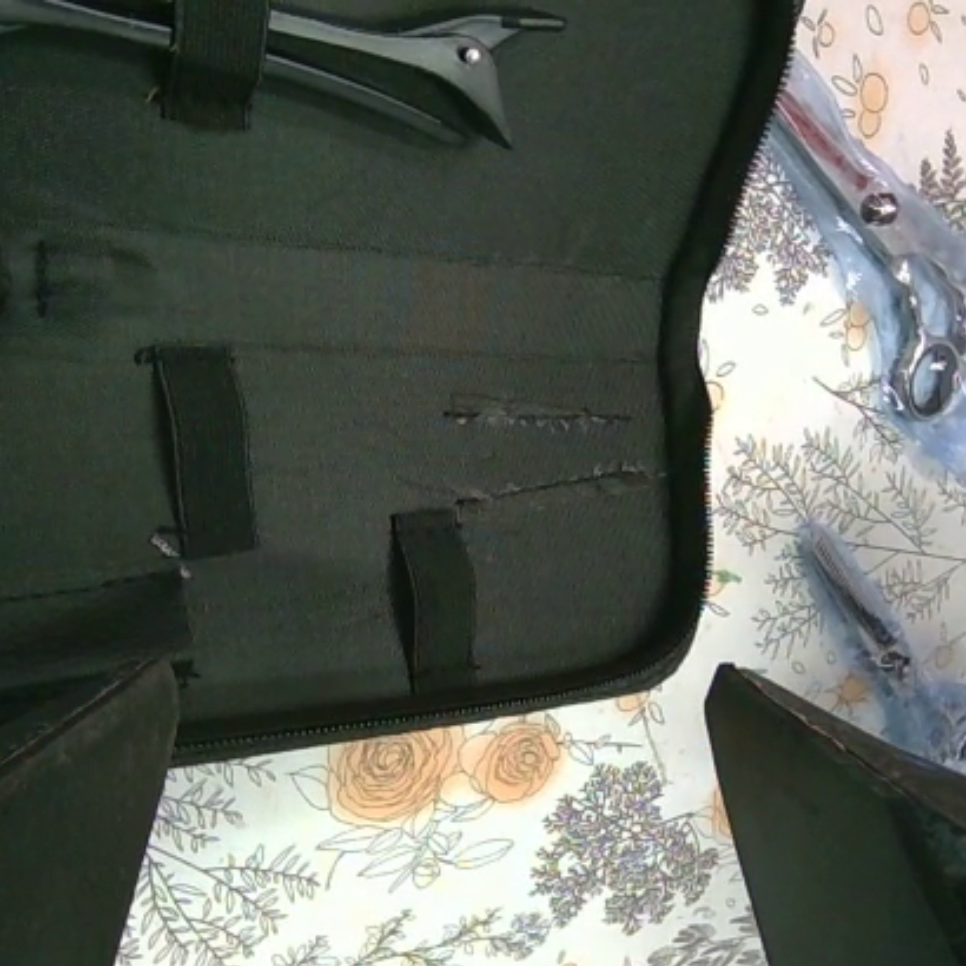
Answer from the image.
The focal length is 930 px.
> Suppose a robot drags the black pouch a little to the left. Relative to the image, is that away from the centre or toward the centre?
Away from the centre
> If someone blew on the black pouch from the side facing the middle of the photo, which way would it drift in the image, right or left?
Left
